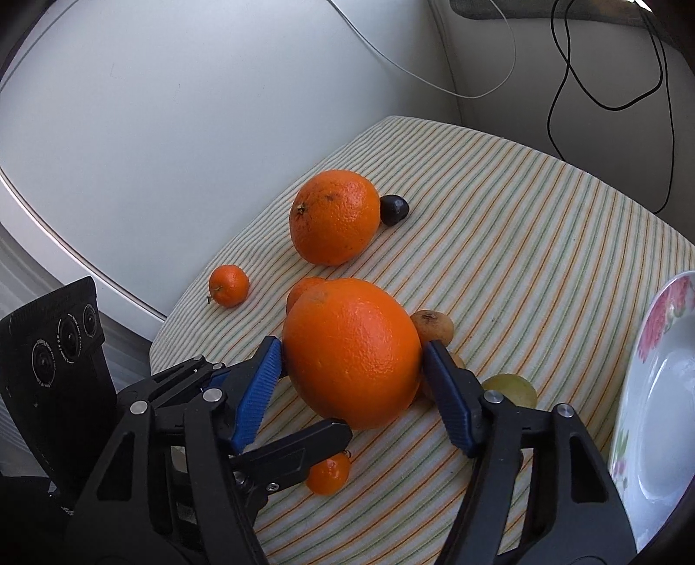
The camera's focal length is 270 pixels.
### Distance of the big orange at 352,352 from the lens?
9.7cm

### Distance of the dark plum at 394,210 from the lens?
19.5cm

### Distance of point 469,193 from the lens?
18.9cm

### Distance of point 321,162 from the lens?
30.5cm

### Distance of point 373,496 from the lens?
10.3cm

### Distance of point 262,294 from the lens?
21.6cm

